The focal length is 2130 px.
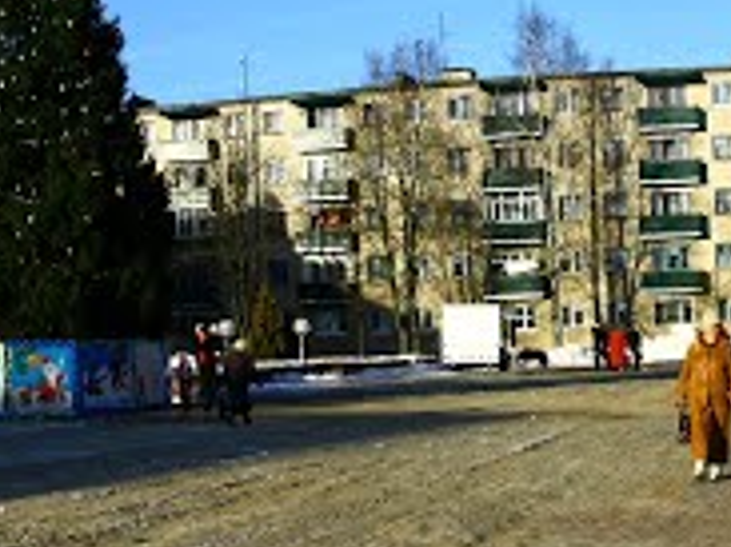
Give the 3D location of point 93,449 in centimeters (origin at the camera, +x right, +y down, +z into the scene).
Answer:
(-323, 207, 2494)

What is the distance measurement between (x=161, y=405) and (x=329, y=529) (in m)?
22.5

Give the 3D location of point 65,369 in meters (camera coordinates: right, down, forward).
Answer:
(-4.76, 1.52, 33.34)

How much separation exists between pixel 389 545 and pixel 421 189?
198ft

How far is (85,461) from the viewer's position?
2256cm

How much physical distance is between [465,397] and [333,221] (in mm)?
37363

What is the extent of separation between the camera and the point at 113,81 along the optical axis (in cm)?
3764

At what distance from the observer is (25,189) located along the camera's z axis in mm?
36640

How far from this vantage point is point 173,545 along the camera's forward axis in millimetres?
13446

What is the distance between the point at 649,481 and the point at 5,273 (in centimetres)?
1989

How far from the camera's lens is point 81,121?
122ft

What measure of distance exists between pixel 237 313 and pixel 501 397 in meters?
34.8

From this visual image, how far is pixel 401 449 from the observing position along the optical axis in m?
23.7

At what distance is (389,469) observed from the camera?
20.4m

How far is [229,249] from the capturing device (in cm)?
7522

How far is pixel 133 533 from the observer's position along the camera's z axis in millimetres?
14312

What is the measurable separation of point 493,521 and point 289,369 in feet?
137

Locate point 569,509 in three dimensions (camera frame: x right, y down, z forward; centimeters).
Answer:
(139, 169, 1580)
